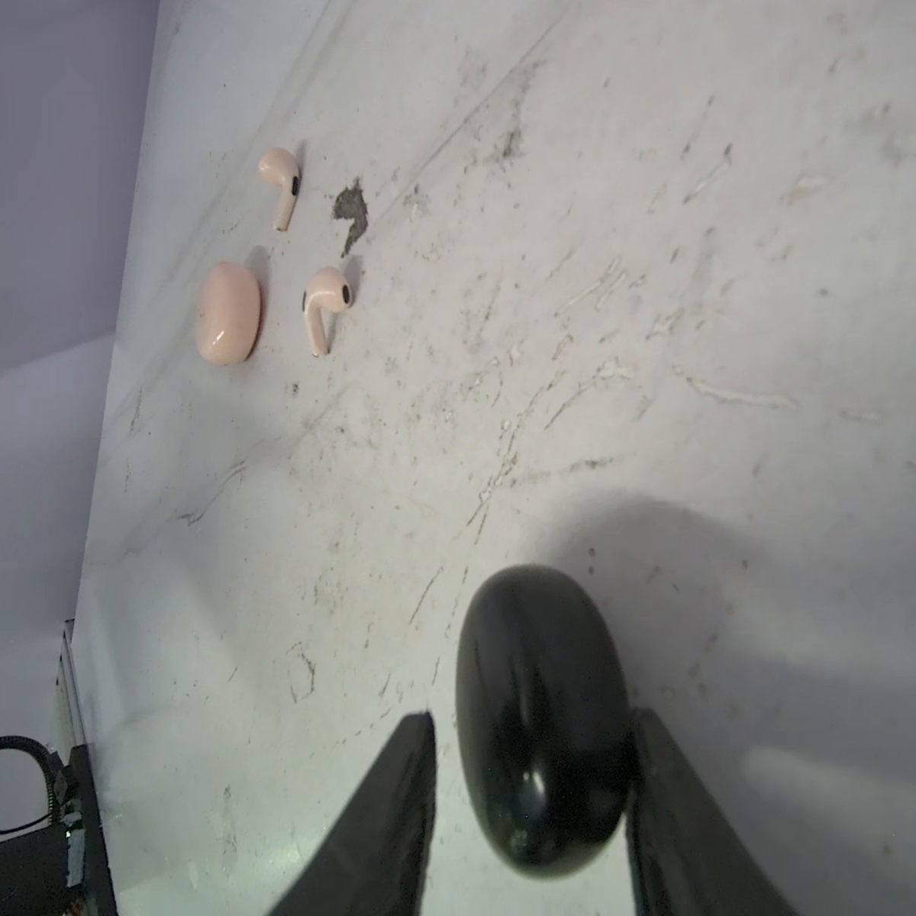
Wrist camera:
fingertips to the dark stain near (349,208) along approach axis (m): 0.159
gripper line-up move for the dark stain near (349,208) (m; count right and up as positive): (-0.070, 0.076)
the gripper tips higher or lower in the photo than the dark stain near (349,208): lower
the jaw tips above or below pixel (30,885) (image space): above
